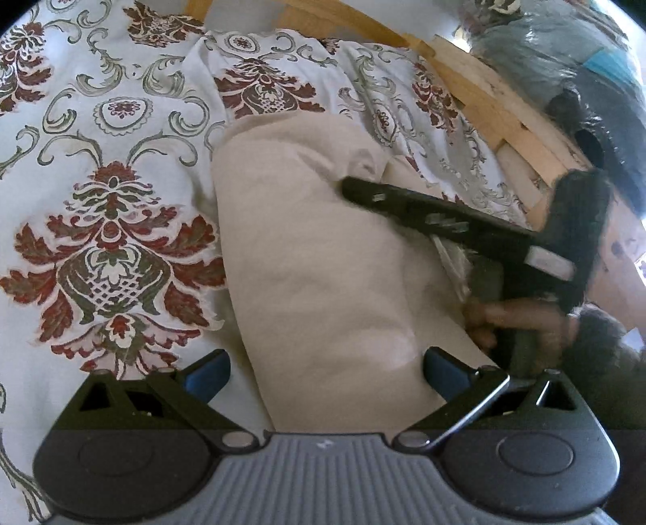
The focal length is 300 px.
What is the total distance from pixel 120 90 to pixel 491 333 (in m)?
0.438

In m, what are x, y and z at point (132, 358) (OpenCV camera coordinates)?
(-0.103, 0.040, 0.134)

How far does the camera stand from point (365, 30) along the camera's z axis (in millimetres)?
506

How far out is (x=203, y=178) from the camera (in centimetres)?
24.3

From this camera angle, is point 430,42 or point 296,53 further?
point 430,42

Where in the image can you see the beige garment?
(323, 258)

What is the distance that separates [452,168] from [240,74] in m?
0.371

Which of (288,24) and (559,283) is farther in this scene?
(288,24)

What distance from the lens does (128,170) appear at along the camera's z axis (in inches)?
8.06

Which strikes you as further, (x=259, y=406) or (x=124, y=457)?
(x=259, y=406)

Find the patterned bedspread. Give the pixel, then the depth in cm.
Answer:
(108, 170), 19.5 cm

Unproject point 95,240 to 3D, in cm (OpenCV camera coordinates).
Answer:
(-15.7, -2.9, 16.2)

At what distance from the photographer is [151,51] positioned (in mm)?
281

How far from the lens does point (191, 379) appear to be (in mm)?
100

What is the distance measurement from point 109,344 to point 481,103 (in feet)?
2.414

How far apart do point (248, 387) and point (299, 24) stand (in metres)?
0.648

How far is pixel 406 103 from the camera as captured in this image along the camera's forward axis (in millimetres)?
438

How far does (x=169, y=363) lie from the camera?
0.471ft

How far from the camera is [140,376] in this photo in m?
0.131
